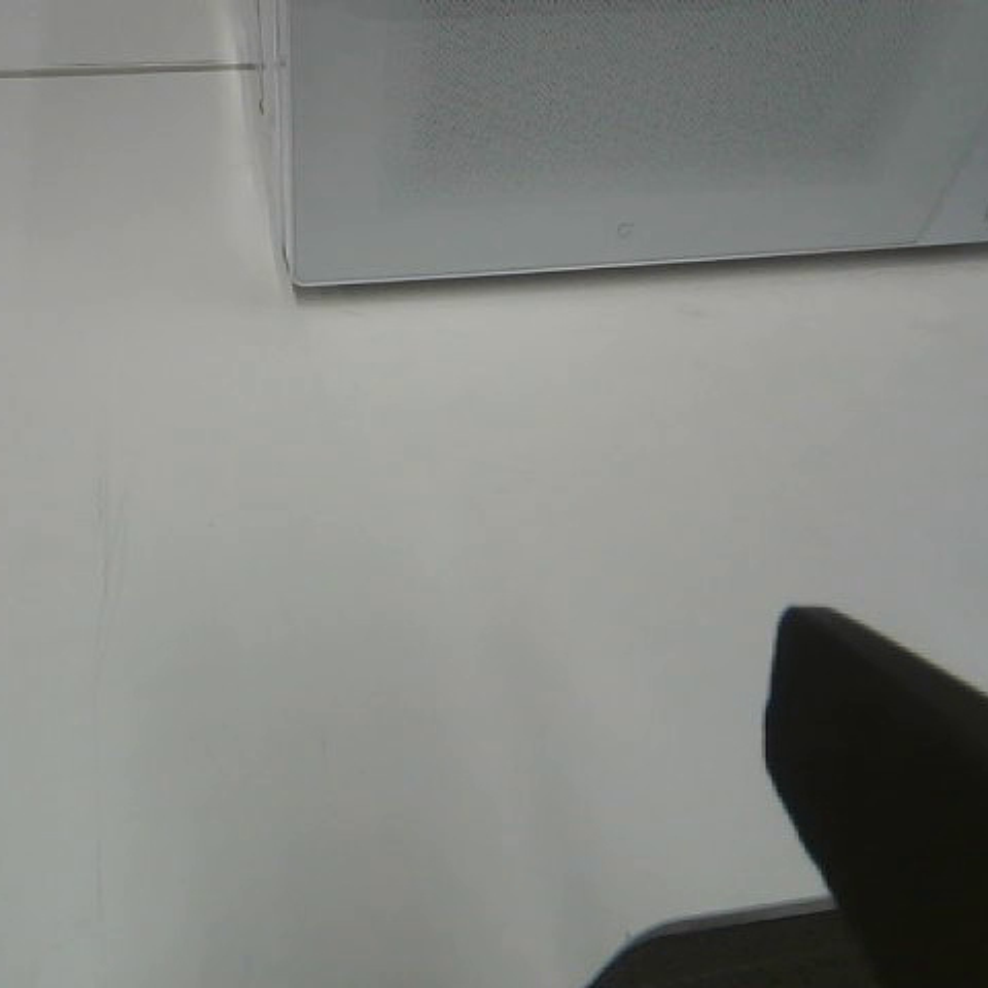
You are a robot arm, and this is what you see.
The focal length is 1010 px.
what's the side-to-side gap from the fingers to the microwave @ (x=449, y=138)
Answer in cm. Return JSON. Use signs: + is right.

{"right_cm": 4.5}

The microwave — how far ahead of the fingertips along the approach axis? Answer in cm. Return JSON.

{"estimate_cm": 40.4}

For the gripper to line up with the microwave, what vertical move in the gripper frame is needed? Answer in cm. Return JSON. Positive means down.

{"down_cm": -3.8}

